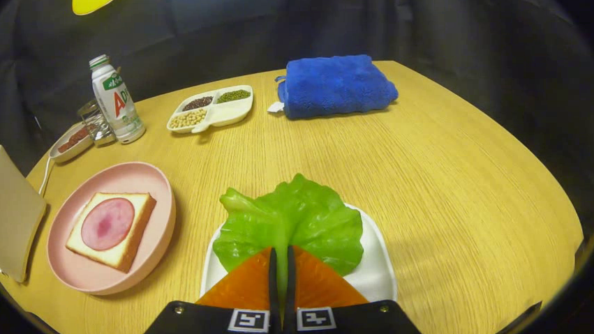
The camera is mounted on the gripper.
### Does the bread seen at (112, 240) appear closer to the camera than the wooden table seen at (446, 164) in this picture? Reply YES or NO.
YES

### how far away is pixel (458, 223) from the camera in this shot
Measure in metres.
I'd say 0.173 metres.

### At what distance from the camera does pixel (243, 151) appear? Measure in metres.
That's 0.304 metres.

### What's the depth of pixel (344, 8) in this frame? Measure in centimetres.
Close to 56.2 centimetres.

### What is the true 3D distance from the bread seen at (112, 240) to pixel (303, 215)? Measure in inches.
Roughly 7.7 inches.

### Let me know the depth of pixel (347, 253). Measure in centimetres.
Close to 15.1 centimetres.

